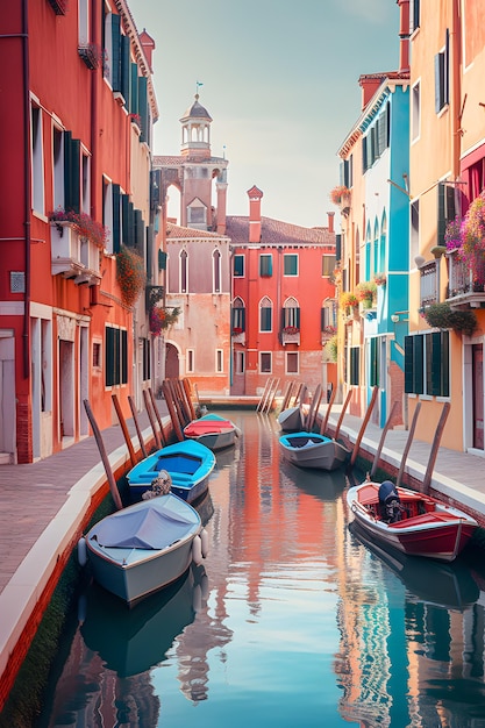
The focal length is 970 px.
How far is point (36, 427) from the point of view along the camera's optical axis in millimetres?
11523

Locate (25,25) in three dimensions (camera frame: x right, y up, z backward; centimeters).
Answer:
(-245, 382, -1088)

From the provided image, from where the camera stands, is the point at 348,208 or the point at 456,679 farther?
the point at 348,208

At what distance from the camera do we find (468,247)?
1187 centimetres

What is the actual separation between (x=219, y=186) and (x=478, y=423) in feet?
97.1

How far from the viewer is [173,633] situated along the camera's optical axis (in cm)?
705

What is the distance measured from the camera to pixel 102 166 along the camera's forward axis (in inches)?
643

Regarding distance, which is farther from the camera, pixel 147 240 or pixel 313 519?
pixel 147 240

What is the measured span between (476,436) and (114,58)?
9149mm

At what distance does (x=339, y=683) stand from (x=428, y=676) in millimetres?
592

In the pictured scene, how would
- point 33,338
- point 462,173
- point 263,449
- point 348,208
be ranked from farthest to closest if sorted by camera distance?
point 348,208
point 263,449
point 462,173
point 33,338

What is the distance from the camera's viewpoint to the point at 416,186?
1680cm

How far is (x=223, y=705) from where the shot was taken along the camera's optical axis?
552 centimetres

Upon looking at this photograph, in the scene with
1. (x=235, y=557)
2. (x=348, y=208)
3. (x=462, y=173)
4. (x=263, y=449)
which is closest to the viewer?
(x=235, y=557)

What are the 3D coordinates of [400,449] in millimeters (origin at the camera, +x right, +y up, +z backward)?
(2373, -1283, -14500)

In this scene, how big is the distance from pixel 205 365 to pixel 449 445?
81.3 feet

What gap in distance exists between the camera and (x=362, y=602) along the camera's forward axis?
307 inches

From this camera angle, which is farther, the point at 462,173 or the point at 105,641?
the point at 462,173

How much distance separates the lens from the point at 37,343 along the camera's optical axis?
11.6 meters

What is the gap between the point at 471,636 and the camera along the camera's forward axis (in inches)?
274

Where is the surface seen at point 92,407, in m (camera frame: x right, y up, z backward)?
(-2.39, -0.70, -15.41)

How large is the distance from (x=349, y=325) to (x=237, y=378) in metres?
16.0

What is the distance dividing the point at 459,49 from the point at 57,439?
7915 mm
